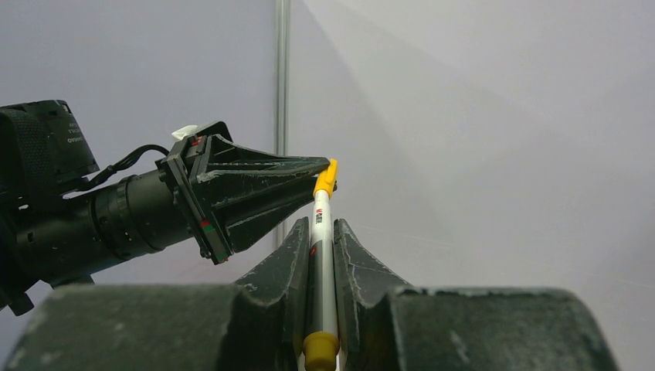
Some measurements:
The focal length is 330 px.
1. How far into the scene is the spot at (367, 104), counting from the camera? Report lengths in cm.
83
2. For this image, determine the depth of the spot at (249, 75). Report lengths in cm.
87
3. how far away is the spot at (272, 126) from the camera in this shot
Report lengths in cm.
96
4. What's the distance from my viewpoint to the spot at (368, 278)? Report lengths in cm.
8
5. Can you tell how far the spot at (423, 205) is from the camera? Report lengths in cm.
78
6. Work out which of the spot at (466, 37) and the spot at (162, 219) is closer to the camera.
spot at (162, 219)
